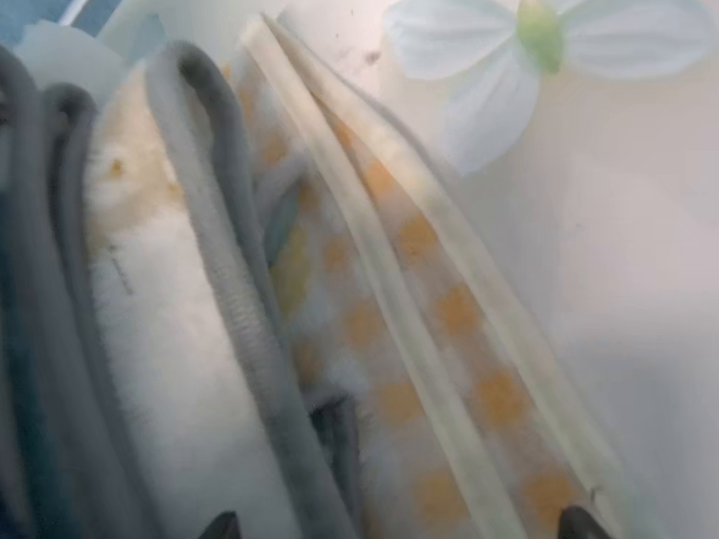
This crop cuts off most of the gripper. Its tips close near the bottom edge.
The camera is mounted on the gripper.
Euclidean distance, fingertips → the orange-checked cloth at pixel column 401, row 329? Answer in a sentence. Answer: The orange-checked cloth at pixel column 401, row 329 is located 6.6 centimetres from the end effector's fingertips.
